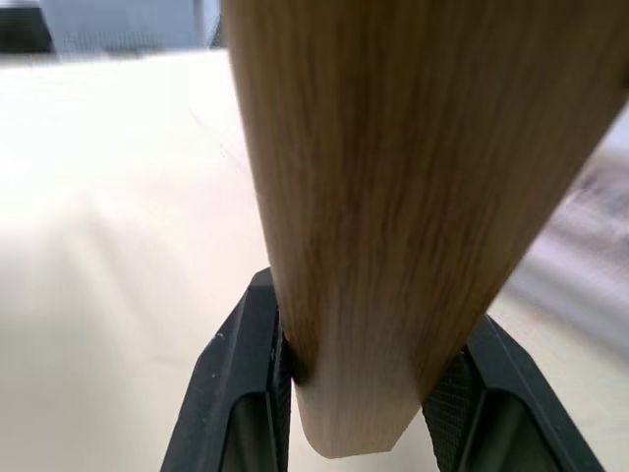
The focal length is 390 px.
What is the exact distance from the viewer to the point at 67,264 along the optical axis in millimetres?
257

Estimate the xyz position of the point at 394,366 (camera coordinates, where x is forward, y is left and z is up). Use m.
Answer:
(0.063, -0.014, -0.021)

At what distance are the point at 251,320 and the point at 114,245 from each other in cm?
24.6

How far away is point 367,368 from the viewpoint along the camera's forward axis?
0.063 meters

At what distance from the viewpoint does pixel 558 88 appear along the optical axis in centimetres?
3.8

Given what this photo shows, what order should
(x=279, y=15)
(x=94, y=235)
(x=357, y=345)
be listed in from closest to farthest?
(x=279, y=15) → (x=357, y=345) → (x=94, y=235)

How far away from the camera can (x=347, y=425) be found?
0.082 m

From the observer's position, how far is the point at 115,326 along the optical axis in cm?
22.1

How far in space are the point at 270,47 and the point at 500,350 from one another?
58 millimetres

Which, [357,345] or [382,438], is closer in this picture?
[357,345]

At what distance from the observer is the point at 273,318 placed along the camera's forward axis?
0.067 m

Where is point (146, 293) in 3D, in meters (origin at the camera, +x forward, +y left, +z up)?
(0.243, 0.102, -0.036)

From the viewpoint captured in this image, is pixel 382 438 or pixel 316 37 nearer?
pixel 316 37

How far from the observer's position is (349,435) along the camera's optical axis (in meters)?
0.088

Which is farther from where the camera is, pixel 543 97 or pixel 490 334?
pixel 490 334

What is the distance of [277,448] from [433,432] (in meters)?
0.033

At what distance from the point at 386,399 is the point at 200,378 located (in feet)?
0.112

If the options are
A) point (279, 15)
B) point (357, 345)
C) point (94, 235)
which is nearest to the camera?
point (279, 15)

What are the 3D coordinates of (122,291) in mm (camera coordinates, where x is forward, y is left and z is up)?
(243, 118, -35)

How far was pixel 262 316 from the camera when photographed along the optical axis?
0.067 m

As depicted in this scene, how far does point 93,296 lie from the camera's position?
0.779 ft
